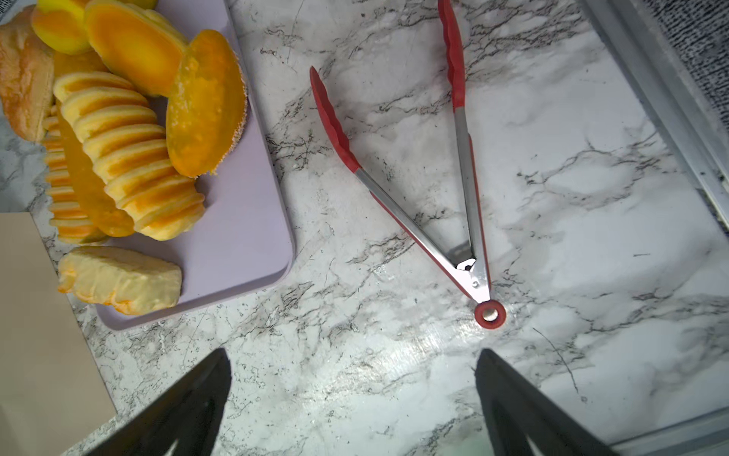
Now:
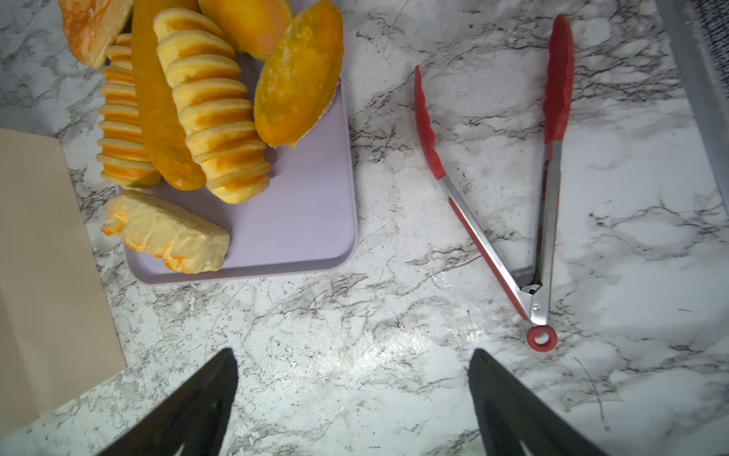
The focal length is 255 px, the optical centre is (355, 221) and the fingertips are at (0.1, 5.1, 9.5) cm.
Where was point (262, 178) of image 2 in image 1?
[193, 209]
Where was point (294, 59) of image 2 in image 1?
[188, 91]
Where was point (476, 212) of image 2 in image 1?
[403, 198]
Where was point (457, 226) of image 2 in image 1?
[387, 216]
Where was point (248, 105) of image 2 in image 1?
[162, 144]
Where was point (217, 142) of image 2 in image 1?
[132, 186]
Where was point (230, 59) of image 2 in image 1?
[138, 105]
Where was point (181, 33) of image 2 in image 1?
[78, 94]
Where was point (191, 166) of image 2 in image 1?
[120, 212]
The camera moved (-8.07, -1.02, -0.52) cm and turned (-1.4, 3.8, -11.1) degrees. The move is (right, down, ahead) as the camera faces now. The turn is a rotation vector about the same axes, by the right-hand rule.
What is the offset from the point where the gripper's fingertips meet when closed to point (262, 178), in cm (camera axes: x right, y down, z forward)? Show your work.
Match in image 1: (193, 209)
Lens distortion: small
With the camera's turn undone = (193, 209) rotated by (1.4, -3.8, 11.1) degrees = (174, 168)
Disparity in x = 174 − 262 = -88 px
Pixels from centre = 174 − 355 = -181 px
Depth = (focal length × move right − pixels from centre × move ahead) ÷ disparity = (255 × (-8.07) − (-181) × (-0.52)) ÷ (-88) = (-2057.85 − 94.12) ÷ (-88) = -2151.97 ÷ (-88) = 24.5 cm
Right of the camera ≈ -8.8 cm
Down from the camera ≈ -3.8 cm
Offset = (right, down, depth) − fingertips = (-8.8, -3.8, 24.5) − (0.1, 5.1, 9.5) = (-8.9, -8.9, 15.0) cm
Would the fingertips close on that exact spot? no
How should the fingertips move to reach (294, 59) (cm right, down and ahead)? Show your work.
Match in image 1: (188, 91)
Lens distortion: small
With the camera's turn undone = (188, 91) rotated by (1.4, -3.8, 11.1) degrees = (191, 44)
Disparity in x = 191 − 294 = -103 px
Pixels from centre = 191 − 355 = -164 px
Depth = (focal length × move right − pixels from centre × move ahead) ÷ disparity = (255 × (-8.07) − (-164) × (-0.52)) ÷ (-103) = (-2057.85 − 85.28) ÷ (-103) = -2143.13 ÷ (-103) = 20.8 cm
Right of the camera ≈ -4.9 cm
Down from the camera ≈ -12.3 cm
Offset = (right, down, depth) − fingertips = (-4.9, -12.3, 20.8) − (0.1, 5.1, 9.5) = (-5.0, -17.4, 11.3) cm
Would the fingertips close on that exact spot? no
